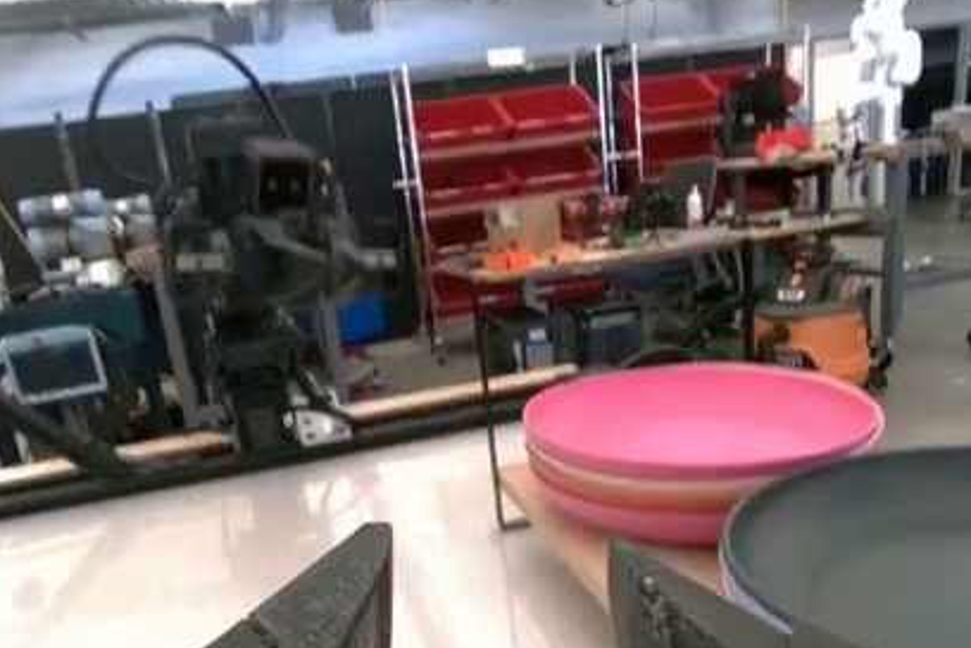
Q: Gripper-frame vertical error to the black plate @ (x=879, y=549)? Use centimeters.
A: Down: 11 cm
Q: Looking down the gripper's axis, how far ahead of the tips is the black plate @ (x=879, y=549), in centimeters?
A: 19 cm
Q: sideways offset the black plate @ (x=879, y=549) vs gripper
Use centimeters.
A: Right: 19 cm
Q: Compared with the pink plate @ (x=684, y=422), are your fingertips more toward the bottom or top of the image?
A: Bottom
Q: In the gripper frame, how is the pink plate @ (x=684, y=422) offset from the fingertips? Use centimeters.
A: Right: 16 cm / down: 12 cm / forward: 36 cm
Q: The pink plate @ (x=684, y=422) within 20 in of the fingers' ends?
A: Yes
